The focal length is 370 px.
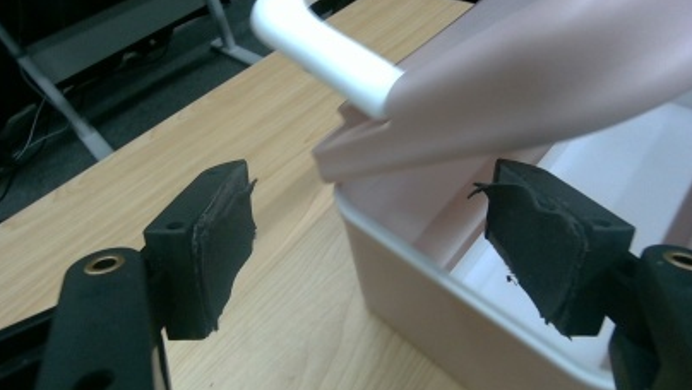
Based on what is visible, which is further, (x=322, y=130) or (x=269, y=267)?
(x=322, y=130)

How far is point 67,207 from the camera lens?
39.7 cm

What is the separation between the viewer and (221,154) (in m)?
0.42

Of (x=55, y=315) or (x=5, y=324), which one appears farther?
(x=5, y=324)

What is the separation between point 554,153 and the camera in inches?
8.63

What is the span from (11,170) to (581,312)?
200.3cm

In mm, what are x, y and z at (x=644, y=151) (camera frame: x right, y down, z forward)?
(177, -26, 218)

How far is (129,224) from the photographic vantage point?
37.0 cm

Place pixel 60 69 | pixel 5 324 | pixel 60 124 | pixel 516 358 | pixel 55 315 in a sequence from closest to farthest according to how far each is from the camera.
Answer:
1. pixel 55 315
2. pixel 516 358
3. pixel 5 324
4. pixel 60 69
5. pixel 60 124

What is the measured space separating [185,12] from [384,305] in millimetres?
1804

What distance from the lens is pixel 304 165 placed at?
0.40 meters

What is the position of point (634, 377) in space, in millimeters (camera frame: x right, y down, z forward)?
(45, 28, 57)

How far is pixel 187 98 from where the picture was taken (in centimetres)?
166.0

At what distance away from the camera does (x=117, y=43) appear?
149.5 cm

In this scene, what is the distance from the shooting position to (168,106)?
1.64 m

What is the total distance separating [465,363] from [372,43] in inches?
17.82

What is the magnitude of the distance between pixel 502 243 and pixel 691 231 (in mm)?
156

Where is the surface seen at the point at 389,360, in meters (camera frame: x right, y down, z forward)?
(0.031, 0.116, 0.260)

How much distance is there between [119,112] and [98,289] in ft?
6.28

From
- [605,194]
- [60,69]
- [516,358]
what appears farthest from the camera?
[60,69]

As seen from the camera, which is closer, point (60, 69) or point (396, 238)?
point (396, 238)

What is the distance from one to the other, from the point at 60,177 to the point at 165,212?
5.723ft

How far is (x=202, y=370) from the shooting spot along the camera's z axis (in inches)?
10.64
